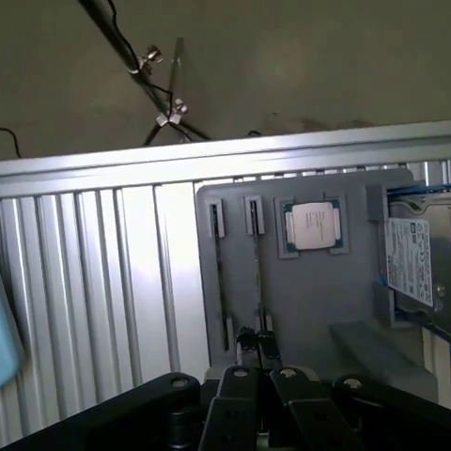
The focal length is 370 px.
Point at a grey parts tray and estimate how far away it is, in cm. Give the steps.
Pixel: (312, 290)
Edges: (203, 287), (377, 271)
Apparent size = sqrt((377 - 203)^2 + (287 - 271)^2) = 175 px
Actual size ≈ 16.7 cm
Distance = focal length * actual size / apparent size = 370 * 16.7 / 175 = 35.3 cm
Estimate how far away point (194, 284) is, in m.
0.361
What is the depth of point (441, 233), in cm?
24.0
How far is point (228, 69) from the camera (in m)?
1.190
